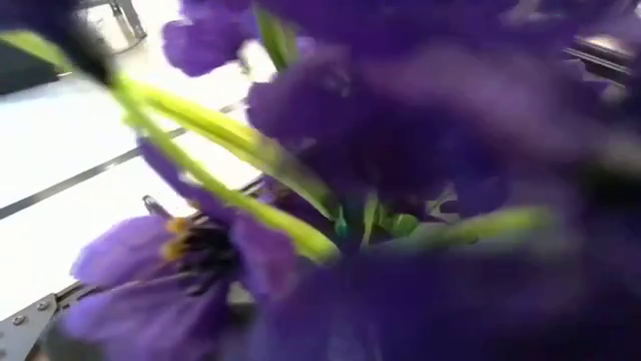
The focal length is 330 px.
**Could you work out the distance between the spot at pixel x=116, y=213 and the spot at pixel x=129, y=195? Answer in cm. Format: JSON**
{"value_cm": 11.7}

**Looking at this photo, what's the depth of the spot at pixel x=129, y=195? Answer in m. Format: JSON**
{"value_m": 1.660}

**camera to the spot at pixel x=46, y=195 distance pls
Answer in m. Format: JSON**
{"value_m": 1.675}

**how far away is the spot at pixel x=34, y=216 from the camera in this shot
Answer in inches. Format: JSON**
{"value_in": 62.2}

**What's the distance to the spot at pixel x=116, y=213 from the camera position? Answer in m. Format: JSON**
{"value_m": 1.583}

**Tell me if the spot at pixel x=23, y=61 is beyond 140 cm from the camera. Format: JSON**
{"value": true}

